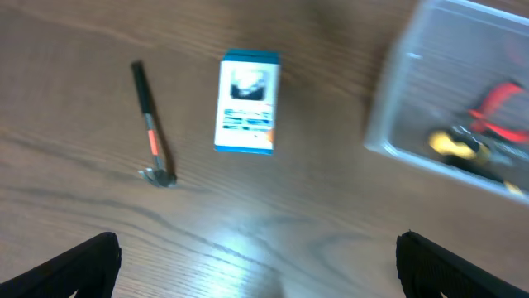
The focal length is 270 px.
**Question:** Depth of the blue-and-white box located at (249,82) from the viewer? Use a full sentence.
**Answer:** In this image, the depth of the blue-and-white box located at (249,82) is roughly 368 mm.

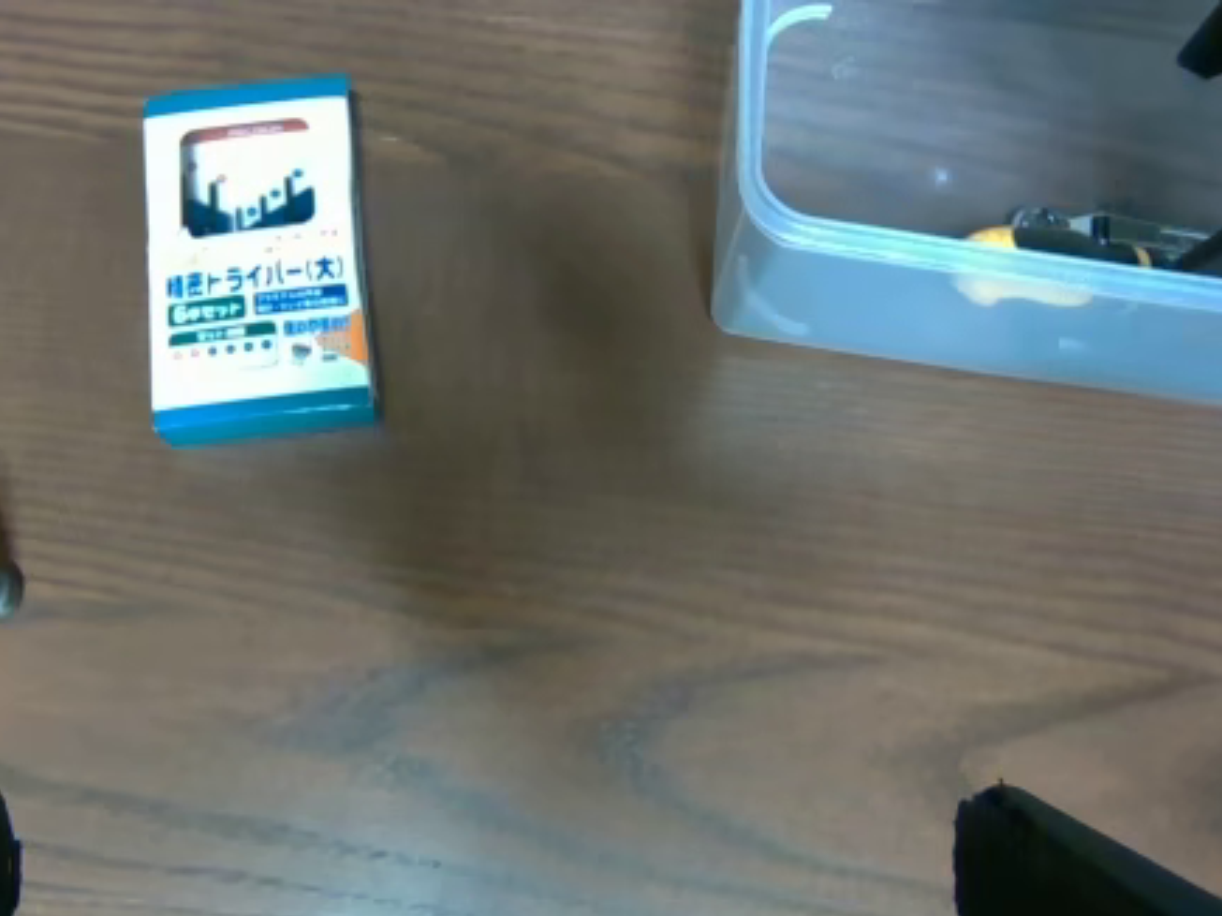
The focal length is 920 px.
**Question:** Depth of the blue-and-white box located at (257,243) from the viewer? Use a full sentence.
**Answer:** In this image, the depth of the blue-and-white box located at (257,243) is roughly 326 mm.

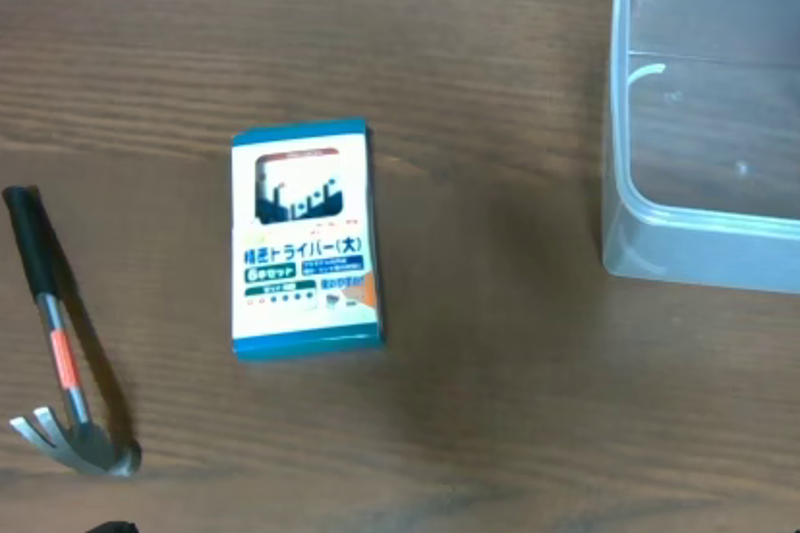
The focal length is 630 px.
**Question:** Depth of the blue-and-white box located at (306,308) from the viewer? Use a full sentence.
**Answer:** In this image, the depth of the blue-and-white box located at (306,308) is roughly 329 mm.

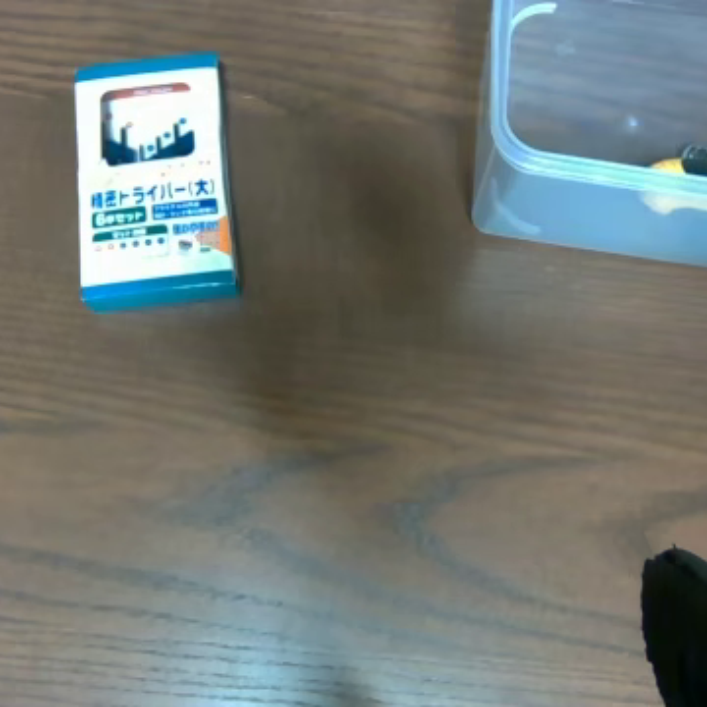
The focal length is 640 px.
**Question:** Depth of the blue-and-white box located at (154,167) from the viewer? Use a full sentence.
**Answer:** In this image, the depth of the blue-and-white box located at (154,167) is roughly 327 mm.

